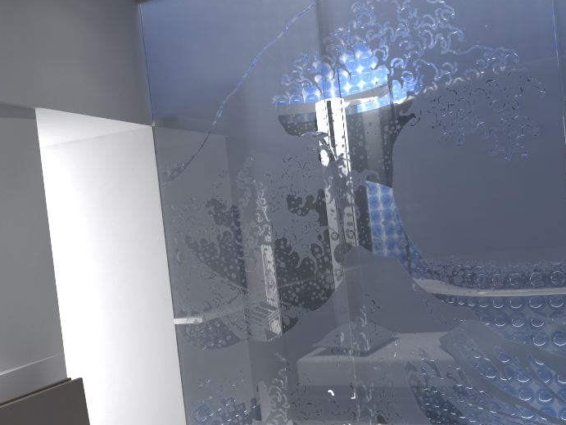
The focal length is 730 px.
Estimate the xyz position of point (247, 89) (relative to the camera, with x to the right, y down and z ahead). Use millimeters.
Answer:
(-187, -642, 3846)

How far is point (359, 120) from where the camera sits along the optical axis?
11.8 feet

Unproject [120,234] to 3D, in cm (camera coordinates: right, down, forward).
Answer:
(-95, 13, 420)

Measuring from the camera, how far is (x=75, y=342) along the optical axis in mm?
4354

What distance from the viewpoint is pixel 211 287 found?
13.0 feet

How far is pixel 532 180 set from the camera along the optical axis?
3.30 m

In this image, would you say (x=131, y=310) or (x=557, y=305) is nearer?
(x=557, y=305)

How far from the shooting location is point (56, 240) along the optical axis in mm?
4385

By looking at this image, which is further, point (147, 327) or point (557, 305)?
point (147, 327)

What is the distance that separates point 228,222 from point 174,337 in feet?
2.48

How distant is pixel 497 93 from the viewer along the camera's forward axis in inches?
132

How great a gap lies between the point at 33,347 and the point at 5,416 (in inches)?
20.2

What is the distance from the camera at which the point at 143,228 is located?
4.15 metres

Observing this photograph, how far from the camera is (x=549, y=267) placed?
10.8 ft

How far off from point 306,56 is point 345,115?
37cm

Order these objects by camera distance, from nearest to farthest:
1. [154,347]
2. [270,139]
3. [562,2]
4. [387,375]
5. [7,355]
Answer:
[7,355] < [562,2] < [387,375] < [270,139] < [154,347]

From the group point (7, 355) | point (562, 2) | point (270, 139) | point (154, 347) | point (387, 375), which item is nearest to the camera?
point (7, 355)

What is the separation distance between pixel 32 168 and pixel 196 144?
1.05 meters

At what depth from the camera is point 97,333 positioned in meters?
4.29

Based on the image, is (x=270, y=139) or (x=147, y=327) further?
(x=147, y=327)

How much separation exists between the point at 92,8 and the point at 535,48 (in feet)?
6.97

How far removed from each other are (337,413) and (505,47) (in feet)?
6.35

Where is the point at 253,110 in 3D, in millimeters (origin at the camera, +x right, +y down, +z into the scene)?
(-156, -534, 3837)
